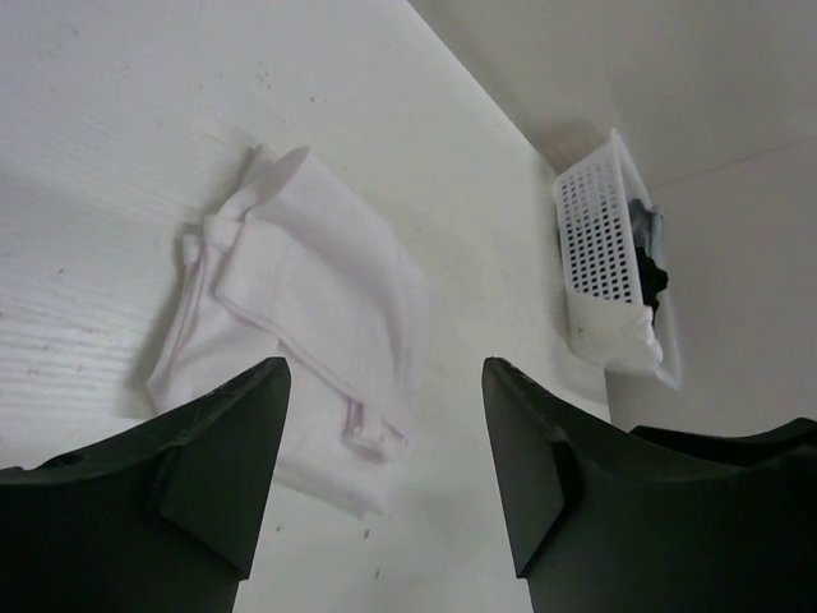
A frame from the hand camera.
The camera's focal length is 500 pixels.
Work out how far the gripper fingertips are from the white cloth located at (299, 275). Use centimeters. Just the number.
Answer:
16.9
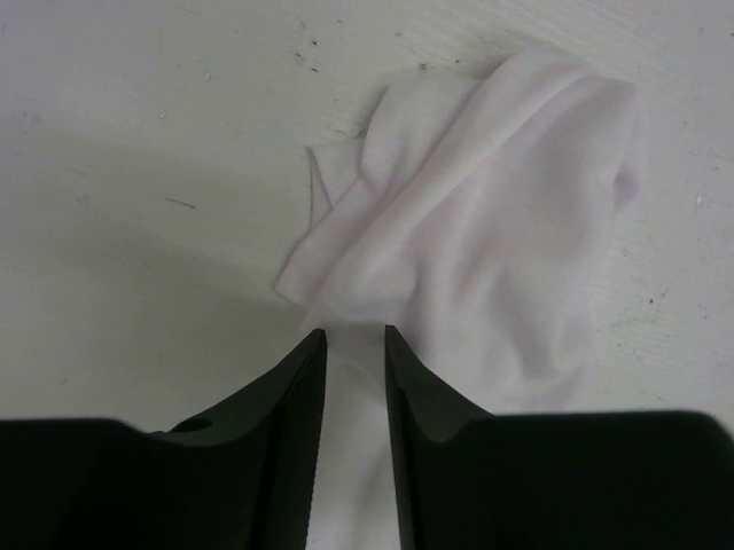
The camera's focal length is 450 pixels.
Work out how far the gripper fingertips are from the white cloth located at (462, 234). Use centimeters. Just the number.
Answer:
5.0
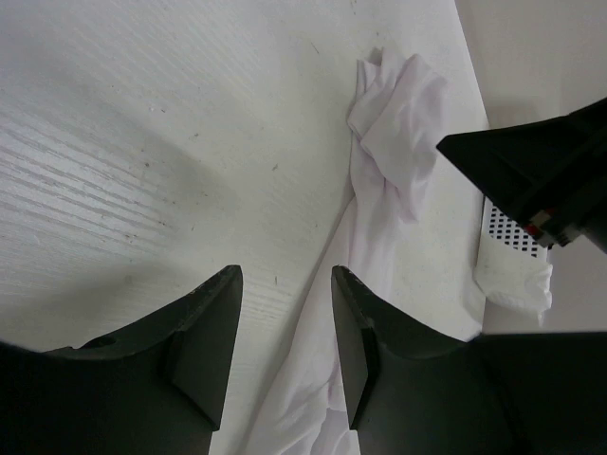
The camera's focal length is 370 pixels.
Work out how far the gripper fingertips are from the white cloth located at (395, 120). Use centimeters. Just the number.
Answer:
18.9
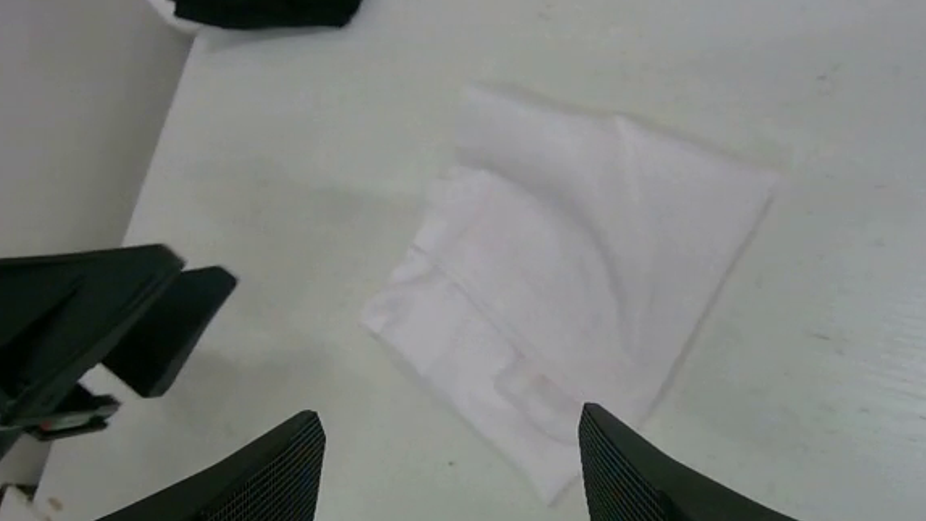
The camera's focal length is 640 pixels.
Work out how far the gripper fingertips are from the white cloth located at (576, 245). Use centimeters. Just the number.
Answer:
20.2
